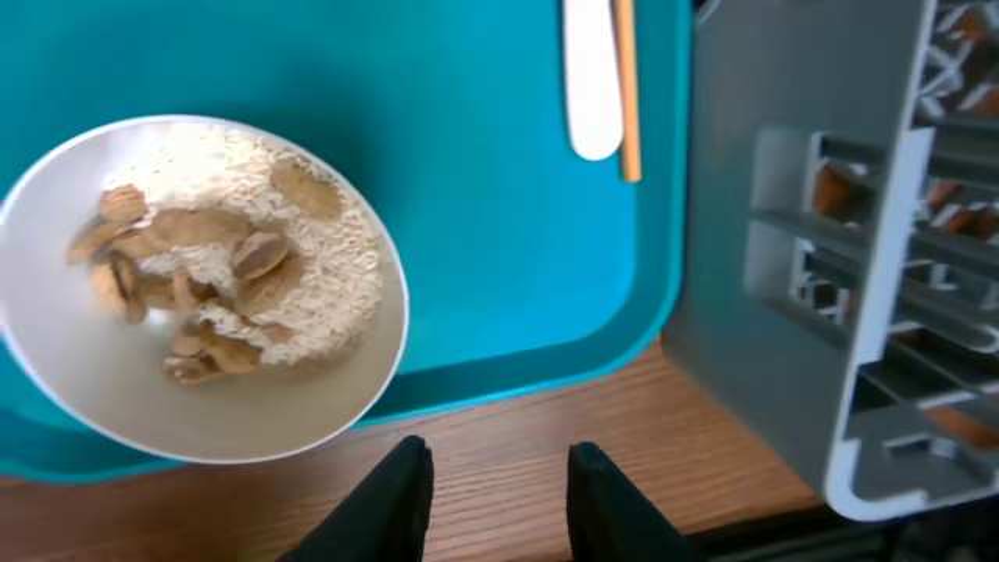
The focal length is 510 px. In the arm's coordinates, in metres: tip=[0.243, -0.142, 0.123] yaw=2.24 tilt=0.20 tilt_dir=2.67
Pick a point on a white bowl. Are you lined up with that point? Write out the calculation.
White bowl: pixel (255, 419)
Spot straight below the gripper: (442, 251)
Error right in the picture ~ -0.075 m
Error up in the picture ~ -0.053 m
Picture right, in the arm's axes = (cos(yaw), sin(yaw)) = (cos(2.24), sin(2.24)) = (-0.620, 0.784)
Picture up, in the arm's axes = (-sin(yaw), cos(yaw)) = (-0.784, -0.620)
Move = error right * picture right + error up * picture up = -0.075 * (-0.620, 0.784) + (-0.053) * (-0.784, -0.620) = (0.088, -0.026) m
Target = tip + move = (0.243, -0.142) + (0.088, -0.026) = (0.331, -0.168) m
Distance to move = sqrt(0.088**2 + (-0.026)**2) = 0.092 m
Lined up (within 0.02 m)? 0.092 >= 0.02, so no
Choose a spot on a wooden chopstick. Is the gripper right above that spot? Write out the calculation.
Wooden chopstick: pixel (626, 170)
Spot straight below the gripper: (442, 251)
Error right in the picture ~ 0.076 m
Error up in the picture ~ 0.033 m
Picture right, in the arm's axes = (cos(yaw), sin(yaw)) = (cos(2.24), sin(2.24)) = (-0.620, 0.784)
Picture up, in the arm's axes = (-sin(yaw), cos(yaw)) = (-0.784, -0.620)
Move = error right * picture right + error up * picture up = 0.076 * (-0.620, 0.784) + 0.033 * (-0.784, -0.620) = (-0.073, 0.039) m
Target = tip + move = (0.243, -0.142) + (-0.073, 0.039) = (0.170, -0.103) m
Distance to move = sqrt((-0.073)**2 + 0.039**2) = 0.083 m
Lined up (within 0.02 m)? 0.083 >= 0.02, so no
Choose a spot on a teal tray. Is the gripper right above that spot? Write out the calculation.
Teal tray: pixel (408, 86)
Spot straight below the gripper: (442, 251)
Error right in the picture ~ -0.011 m
Error up in the picture ~ 0.065 m
Picture right, in the arm's axes = (cos(yaw), sin(yaw)) = (cos(2.24), sin(2.24)) = (-0.620, 0.784)
Picture up, in the arm's axes = (-sin(yaw), cos(yaw)) = (-0.784, -0.620)
Move = error right * picture right + error up * picture up = -0.011 * (-0.620, 0.784) + 0.065 * (-0.784, -0.620) = (-0.044, -0.049) m
Target = tip + move = (0.243, -0.142) + (-0.044, -0.049) = (0.199, -0.191) m
Distance to move = sqrt((-0.044)**2 + (-0.049)**2) = 0.066 m
Lined up (within 0.02 m)? 0.066 >= 0.02, so no
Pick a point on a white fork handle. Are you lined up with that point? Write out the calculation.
White fork handle: pixel (590, 55)
Spot straight below the gripper: (442, 251)
Error right in the picture ~ 0.056 m
Error up in the picture ~ 0.077 m
Picture right, in the arm's axes = (cos(yaw), sin(yaw)) = (cos(2.24), sin(2.24)) = (-0.620, 0.784)
Picture up, in the arm's axes = (-sin(yaw), cos(yaw)) = (-0.784, -0.620)
Move = error right * picture right + error up * picture up = 0.056 * (-0.620, 0.784) + 0.077 * (-0.784, -0.620) = (-0.095, -0.004) m
Target = tip + move = (0.243, -0.142) + (-0.095, -0.004) = (0.148, -0.146) m
Distance to move = sqrt((-0.095)**2 + (-0.004)**2) = 0.095 m
Lined up (within 0.02 m)? 0.095 >= 0.02, so no
